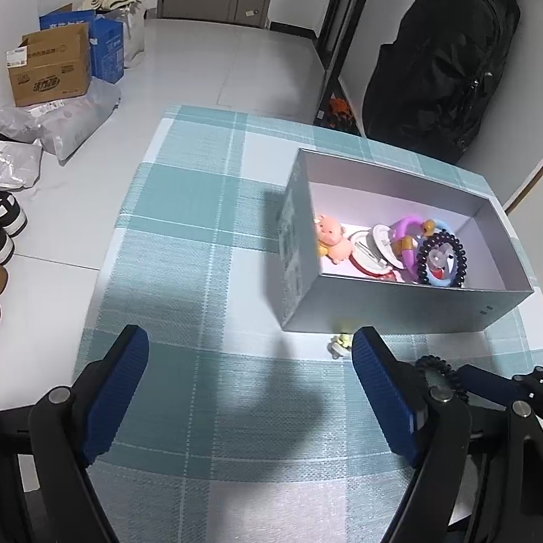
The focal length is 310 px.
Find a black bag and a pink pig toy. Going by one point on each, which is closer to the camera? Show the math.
Black bag: pixel (433, 84), depth ≈ 39.0 cm
Pink pig toy: pixel (334, 246), depth ≈ 21.2 cm
Compare the depths: 21.2 < 39.0
Closer to the camera: pink pig toy
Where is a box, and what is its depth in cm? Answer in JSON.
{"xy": [329, 299], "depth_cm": 14.7}
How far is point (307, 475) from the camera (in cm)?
13.0
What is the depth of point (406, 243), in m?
0.21
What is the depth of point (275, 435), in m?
0.14
